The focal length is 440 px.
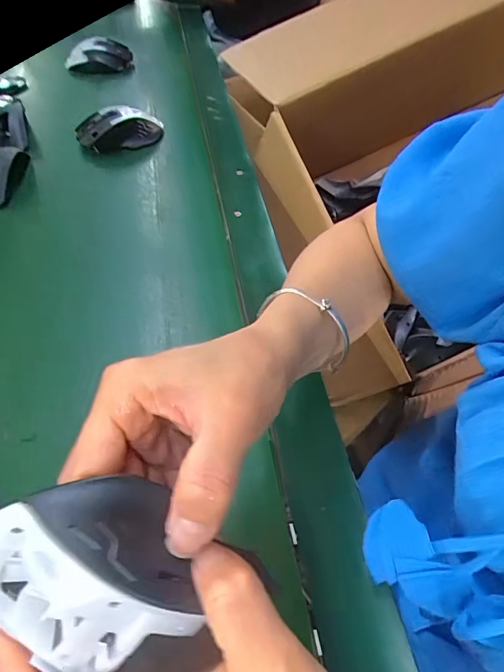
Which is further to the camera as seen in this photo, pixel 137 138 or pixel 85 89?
pixel 85 89

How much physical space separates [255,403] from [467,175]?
0.175m

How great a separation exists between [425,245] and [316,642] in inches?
9.58

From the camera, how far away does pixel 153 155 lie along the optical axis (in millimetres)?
585

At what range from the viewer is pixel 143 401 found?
173 mm

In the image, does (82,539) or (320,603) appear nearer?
(82,539)

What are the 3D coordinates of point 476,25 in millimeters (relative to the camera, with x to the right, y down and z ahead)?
(293, -405, 568)

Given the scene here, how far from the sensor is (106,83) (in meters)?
0.745

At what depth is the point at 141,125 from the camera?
578 mm

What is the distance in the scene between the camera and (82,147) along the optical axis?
57.3 cm

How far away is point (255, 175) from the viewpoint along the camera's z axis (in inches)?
21.60

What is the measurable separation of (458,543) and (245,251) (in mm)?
341

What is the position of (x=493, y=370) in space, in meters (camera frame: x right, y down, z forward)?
(0.129, 0.019, 0.232)

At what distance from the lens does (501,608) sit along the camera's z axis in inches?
8.46

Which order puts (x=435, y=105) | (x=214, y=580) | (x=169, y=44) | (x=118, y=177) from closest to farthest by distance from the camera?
(x=214, y=580), (x=118, y=177), (x=435, y=105), (x=169, y=44)

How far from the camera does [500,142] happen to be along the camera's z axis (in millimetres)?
217

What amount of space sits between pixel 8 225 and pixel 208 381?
43.5cm

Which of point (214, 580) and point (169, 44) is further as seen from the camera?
point (169, 44)

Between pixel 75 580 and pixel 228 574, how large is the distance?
0.049m

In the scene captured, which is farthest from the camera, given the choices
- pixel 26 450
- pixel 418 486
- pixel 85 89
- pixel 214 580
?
pixel 85 89

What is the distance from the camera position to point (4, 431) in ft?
1.095

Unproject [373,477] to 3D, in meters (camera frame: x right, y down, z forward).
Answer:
(0.130, 0.151, 0.466)

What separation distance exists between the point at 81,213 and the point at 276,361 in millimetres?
398
